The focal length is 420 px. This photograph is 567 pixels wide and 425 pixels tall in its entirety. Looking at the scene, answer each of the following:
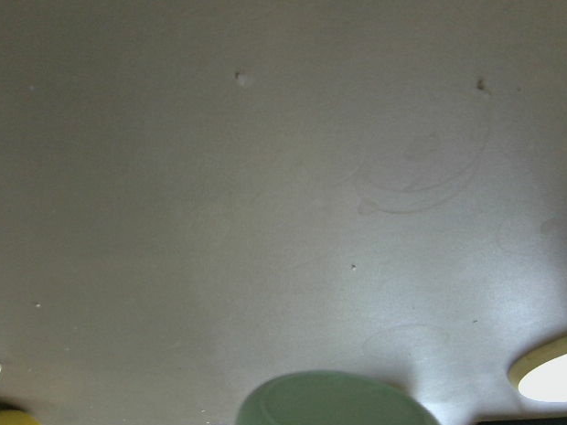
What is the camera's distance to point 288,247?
238 mm

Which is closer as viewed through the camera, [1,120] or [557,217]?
[1,120]

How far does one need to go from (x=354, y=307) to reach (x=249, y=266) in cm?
8.7

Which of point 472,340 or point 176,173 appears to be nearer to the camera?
point 176,173

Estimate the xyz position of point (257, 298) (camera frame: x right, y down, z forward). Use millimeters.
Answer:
(-17, 57, 278)

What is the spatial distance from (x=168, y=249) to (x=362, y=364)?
0.708 ft

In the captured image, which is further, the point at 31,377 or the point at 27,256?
the point at 31,377

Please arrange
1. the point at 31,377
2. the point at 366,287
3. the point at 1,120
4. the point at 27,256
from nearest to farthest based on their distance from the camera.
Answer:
the point at 1,120 < the point at 27,256 < the point at 366,287 < the point at 31,377

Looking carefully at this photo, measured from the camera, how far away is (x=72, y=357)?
33.4 centimetres

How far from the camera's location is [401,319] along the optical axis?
0.31 meters

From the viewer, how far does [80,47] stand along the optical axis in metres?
0.15

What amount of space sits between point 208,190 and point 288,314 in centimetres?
13.1

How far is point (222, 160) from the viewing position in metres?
0.19

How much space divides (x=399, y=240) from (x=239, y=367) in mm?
198

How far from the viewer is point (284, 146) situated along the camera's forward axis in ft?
0.60

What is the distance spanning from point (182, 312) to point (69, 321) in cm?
7.9

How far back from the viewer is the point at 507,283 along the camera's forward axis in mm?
276

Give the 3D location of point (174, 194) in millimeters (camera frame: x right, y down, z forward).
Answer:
(-53, -9, 204)

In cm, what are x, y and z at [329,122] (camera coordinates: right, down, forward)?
(1.9, -3.8, 17.6)

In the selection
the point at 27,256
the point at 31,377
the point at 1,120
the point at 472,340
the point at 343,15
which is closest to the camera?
the point at 343,15

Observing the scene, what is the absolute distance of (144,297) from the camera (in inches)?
10.70

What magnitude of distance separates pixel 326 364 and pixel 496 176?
0.23 metres

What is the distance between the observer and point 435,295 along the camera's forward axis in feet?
0.93
